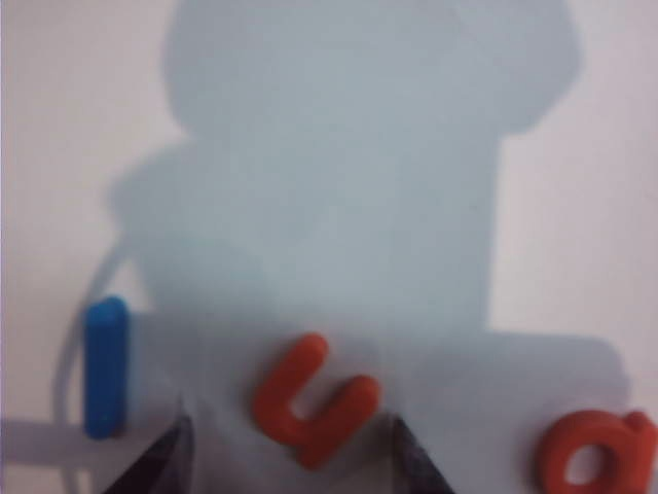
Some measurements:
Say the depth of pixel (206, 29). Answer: 9.7cm
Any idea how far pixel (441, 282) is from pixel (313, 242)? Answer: 2.8cm
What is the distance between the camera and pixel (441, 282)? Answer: 9.7cm
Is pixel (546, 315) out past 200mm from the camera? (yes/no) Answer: no
